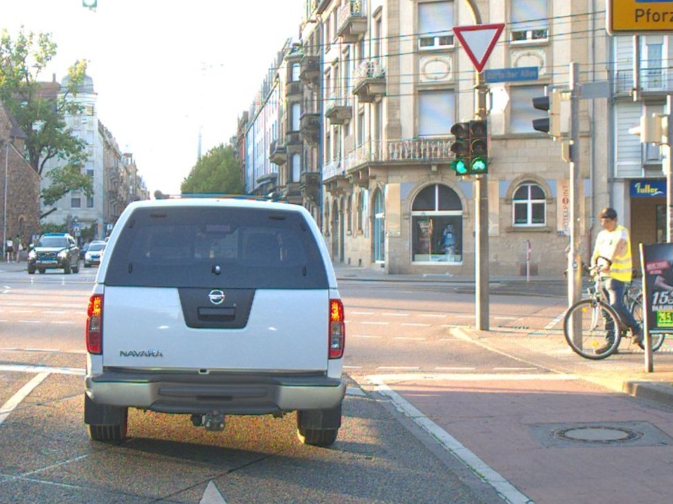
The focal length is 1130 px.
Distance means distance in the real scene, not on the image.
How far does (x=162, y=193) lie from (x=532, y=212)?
4587cm

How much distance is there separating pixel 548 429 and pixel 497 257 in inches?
1576

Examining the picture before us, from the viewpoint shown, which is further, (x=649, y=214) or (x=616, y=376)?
(x=649, y=214)

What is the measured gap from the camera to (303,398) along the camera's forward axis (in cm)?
726

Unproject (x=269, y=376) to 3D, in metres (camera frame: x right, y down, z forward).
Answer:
(-0.44, 0.77, 7.34)

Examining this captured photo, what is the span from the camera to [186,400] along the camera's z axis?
7.29 m

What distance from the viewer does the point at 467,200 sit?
49.0 m

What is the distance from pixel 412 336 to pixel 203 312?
10232 millimetres

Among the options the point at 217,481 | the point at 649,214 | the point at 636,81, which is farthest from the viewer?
the point at 649,214

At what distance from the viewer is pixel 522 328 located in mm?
18534

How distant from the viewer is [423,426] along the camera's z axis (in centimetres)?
942

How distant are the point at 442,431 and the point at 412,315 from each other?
478 inches

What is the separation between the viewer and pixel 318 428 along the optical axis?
26.2 ft

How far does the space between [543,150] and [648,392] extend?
38.4m

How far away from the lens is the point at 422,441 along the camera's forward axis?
877 centimetres

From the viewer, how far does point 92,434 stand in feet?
26.1

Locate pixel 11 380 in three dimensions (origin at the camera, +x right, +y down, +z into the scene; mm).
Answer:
(-3290, 1251, 11276)

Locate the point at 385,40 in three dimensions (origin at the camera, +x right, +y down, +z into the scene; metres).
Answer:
(2.17, -9.06, 51.14)

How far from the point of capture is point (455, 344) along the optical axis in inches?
634

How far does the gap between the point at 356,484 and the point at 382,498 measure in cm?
50

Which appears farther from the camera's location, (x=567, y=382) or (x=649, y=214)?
(x=649, y=214)

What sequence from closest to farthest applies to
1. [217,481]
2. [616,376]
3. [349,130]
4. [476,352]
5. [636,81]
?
1. [217,481]
2. [616,376]
3. [476,352]
4. [636,81]
5. [349,130]

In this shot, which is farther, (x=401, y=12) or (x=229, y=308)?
(x=401, y=12)
